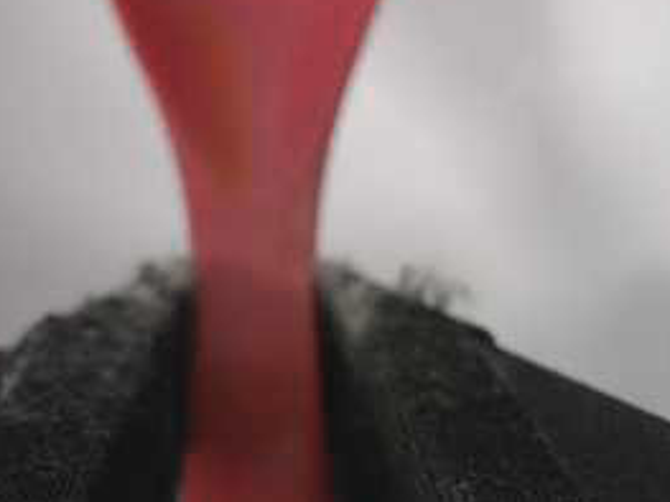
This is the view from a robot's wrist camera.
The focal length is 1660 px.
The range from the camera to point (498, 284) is 23.6 cm.
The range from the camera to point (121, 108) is 24.9 cm.
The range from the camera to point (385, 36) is 24.6 cm.
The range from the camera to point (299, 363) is 15.8 cm.
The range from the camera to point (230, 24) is 17.3 cm.
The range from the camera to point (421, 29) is 24.6 cm.
